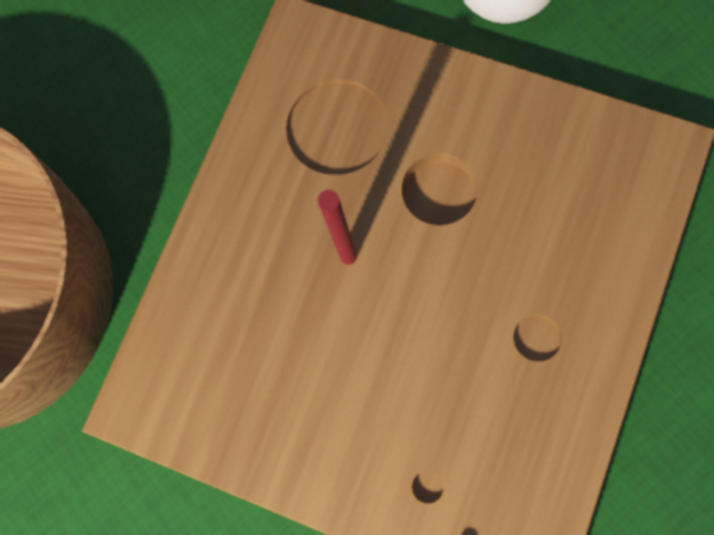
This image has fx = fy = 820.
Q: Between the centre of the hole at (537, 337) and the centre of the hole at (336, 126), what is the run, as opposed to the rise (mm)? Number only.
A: 112
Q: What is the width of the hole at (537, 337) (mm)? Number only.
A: 17
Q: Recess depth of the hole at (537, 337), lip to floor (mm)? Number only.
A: 4
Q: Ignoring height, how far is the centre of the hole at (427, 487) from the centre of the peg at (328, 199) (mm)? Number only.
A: 88
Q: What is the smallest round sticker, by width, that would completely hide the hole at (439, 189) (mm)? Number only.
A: 29
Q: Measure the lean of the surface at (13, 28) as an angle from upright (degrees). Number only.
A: 90
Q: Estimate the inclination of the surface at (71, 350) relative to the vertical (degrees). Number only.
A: 5
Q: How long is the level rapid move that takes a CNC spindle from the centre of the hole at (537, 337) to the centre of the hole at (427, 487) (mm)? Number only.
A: 66
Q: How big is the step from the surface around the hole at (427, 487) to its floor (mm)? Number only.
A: 5
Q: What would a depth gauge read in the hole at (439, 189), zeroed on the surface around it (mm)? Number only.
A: 10
